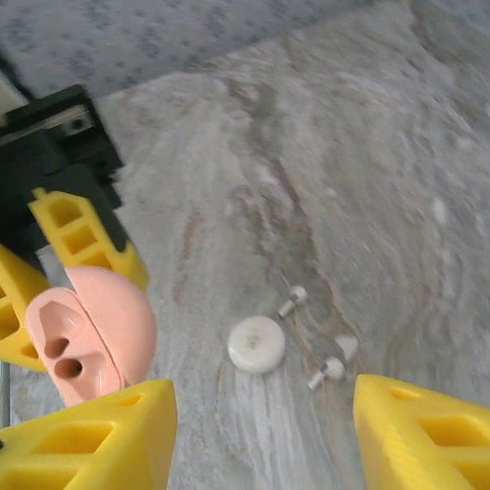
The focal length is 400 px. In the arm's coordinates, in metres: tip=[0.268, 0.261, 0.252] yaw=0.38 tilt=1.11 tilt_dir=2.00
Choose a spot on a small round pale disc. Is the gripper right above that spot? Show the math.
Small round pale disc: pixel (257, 344)
Spot straight below the gripper: below the picture
Offset right in the picture ≈ -0.027 m
Offset up in the picture ≈ 0.111 m
Picture right, in the arm's axes = (cos(yaw), sin(yaw)) = (cos(0.38), sin(0.38)) = (0.929, 0.371)
Picture up, in the arm's axes = (-sin(yaw), cos(yaw)) = (-0.371, 0.929)
Move = offset right * picture right + offset up * picture up = -0.027 * (0.929, 0.371) + 0.111 * (-0.371, 0.929) = (-0.066, 0.093) m
Goal = tip + move = (0.268, 0.261) + (-0.066, 0.093) = (0.202, 0.354) m
Distance to move = sqrt((-0.066)^2 + 0.093^2) = 0.114 m
Lined up (within 0.02 m)? 0.114 >= 0.02, so no
